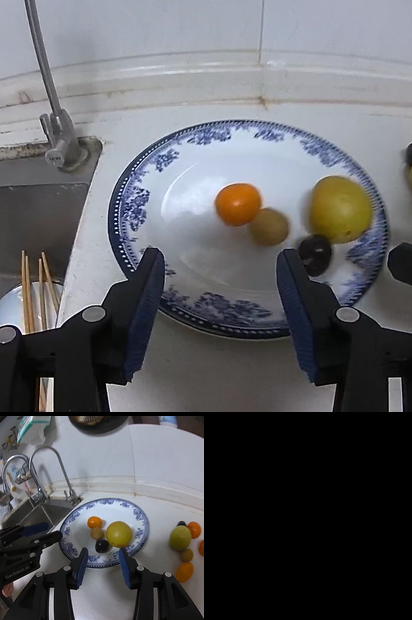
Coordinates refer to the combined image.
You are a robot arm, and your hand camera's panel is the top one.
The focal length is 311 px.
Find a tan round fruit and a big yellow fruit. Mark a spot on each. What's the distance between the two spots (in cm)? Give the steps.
Tan round fruit: pixel (269, 226), depth ≈ 21.1 cm
Big yellow fruit: pixel (340, 209), depth ≈ 19.3 cm
Difference in the image plane ≈ 4.7 cm
Depth difference = 21.1 − 19.3 = 1.8 cm
Total distance = √(difference in the image plane² + depth difference²) = √(4.7² + 1.8²) = 5.0 cm
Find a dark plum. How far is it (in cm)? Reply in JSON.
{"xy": [315, 254], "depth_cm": 19.2}
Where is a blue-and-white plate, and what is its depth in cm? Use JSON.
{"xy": [144, 183], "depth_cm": 25.4}
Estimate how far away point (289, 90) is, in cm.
37.0
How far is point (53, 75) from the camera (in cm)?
33.4
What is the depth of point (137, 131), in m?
0.331
